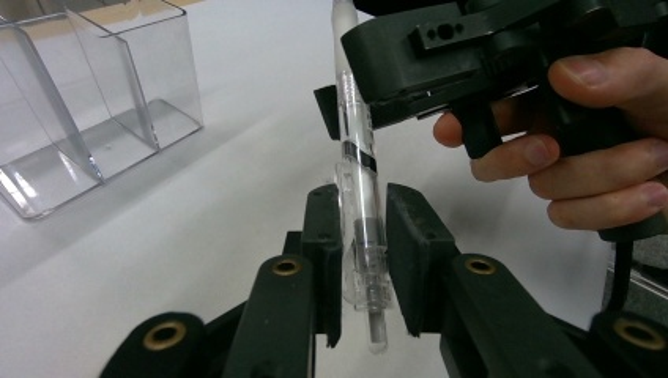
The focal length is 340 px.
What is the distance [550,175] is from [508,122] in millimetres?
35

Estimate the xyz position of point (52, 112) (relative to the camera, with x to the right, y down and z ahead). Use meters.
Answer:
(-0.142, -0.039, 0.171)

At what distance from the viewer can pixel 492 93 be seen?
0.546 ft

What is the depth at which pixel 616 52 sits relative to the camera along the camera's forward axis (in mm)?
126

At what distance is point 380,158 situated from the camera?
271mm

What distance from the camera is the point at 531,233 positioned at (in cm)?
23.6

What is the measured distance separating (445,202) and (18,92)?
0.818 ft

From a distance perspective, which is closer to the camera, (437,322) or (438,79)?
(437,322)

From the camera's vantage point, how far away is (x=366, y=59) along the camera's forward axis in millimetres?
86

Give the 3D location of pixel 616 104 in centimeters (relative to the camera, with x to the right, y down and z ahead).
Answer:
(11.4, -3.4, 13.5)

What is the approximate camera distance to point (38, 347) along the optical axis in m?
0.151

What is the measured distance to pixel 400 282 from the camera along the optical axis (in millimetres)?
81

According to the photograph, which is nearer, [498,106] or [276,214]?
[498,106]

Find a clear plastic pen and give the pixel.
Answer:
(355, 166)

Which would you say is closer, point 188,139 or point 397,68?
point 397,68

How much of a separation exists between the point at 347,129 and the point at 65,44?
0.506 feet

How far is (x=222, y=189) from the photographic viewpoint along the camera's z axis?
0.227 metres

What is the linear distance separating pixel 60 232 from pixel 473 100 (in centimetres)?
23.5
